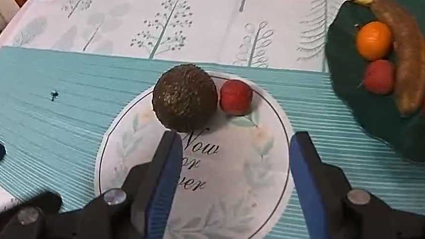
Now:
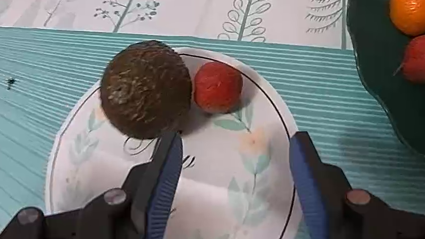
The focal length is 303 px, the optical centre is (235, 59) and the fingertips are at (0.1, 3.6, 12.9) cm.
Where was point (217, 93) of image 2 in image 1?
[236, 101]
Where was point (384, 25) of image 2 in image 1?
[352, 54]
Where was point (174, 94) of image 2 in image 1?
[208, 99]
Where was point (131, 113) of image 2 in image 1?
[179, 111]
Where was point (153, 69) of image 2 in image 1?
[195, 81]
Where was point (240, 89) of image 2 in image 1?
[251, 99]
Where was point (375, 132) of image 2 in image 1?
[346, 127]
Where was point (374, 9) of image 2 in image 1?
[344, 43]
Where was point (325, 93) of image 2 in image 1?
[312, 101]
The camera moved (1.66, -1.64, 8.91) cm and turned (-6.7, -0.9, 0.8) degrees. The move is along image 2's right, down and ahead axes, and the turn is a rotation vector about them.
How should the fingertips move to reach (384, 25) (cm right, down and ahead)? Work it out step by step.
Same point in image 1: (352, 54)
Lens distortion: too large to triangulate
Depth by eye: about 19.3 cm
Right of the camera: about 10.5 cm
Down from the camera: about -2.4 cm
Offset = (right, down, depth) - fingertips = (10.5, -2.4, 19.3) - (0.1, 3.6, 12.9) = (10.4, -6.0, 6.4) cm
Between the fingers? no
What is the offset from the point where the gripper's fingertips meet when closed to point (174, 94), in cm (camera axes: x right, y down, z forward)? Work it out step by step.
Same point in image 1: (208, 99)
Lens distortion: small
Corrected for the turn = (208, 99) rotated by (6.7, 0.9, -0.8) degrees = (213, 64)
Shift in x = 213 - 174 = 39 px
Pixels from centre = 213 - 235 = -22 px
Depth = (focal length * move right - pixels from centre * move ahead) / shift = (303 * 1.66 - (-22) * 8.91) / 39 = (502.98 - (-196.02)) / 39 = 699 / 39 = 17.9 cm
Right of the camera = (x - centre x) * depth / focal length = (174 - 235) * 17.9 / 303 = -3.6 cm
Down from the camera = (y - centre y) * depth / focal length = (94 - 59) * 17.9 / 303 = 2.1 cm
Offset = (right, down, depth) - fingertips = (-3.6, 2.1, 17.9) - (0.1, 3.6, 12.9) = (-3.7, -1.5, 5.0) cm
Between the fingers? no
